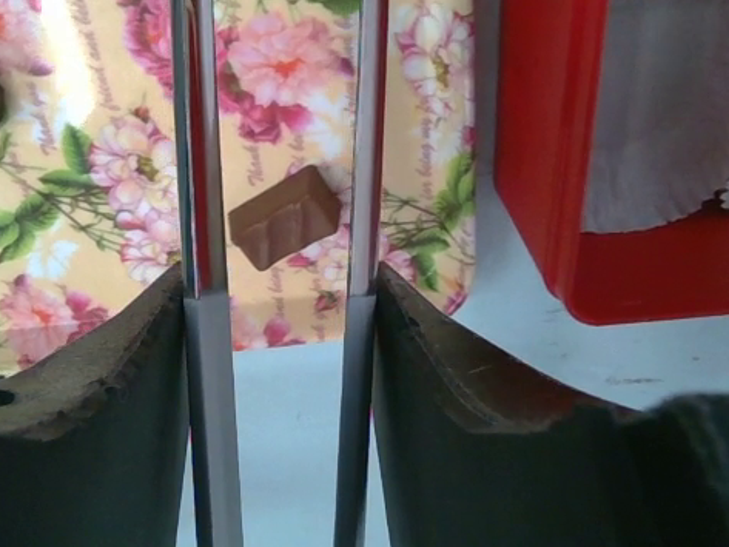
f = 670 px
> Let's figure out how wide the brown bar at pixel (287, 218) is. In meters, please.
~0.022 m
> So how long's the brown bar at pixel (287, 218) (meters)?
~0.036 m
> Compute the norm of the vector from the brown bar at pixel (287, 218) to the red box at pixel (718, 264). In meters, please.
~0.131 m
> Work out how far the brown bar at pixel (287, 218) is from the camera's viewpoint. In meters, please.
~0.219 m
